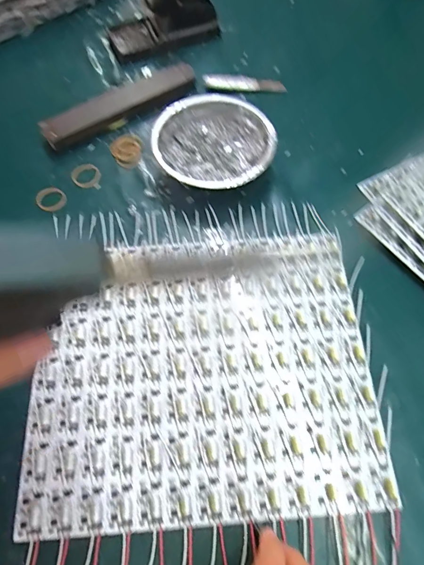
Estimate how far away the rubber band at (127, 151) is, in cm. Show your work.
Opposite edges: (126, 134), (126, 168)
Physical span ≈ 4.0 cm
Apparent span = 168 − 134 = 34 px
Focal length ≈ 370 px
Depth = focal length × physical span ÷ apparent span = 370 × 4.0 ÷ 34 = 43.5 cm
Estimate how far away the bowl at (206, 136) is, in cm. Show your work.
Opposite edges: (150, 142), (277, 142)
Physical span ≈ 14.1 cm
Apparent span = 277 − 150 = 127 px
Depth = focal length × physical span ÷ apparent span = 370 × 14.1 ÷ 127 = 41.1 cm
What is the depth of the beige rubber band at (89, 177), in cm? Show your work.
Opposite edges: (70, 175), (101, 175)
Physical span ≈ 3.5 cm
Apparent span = 101 − 70 = 31 px
Depth = focal length × physical span ÷ apparent span = 370 × 3.5 ÷ 31 = 41.8 cm
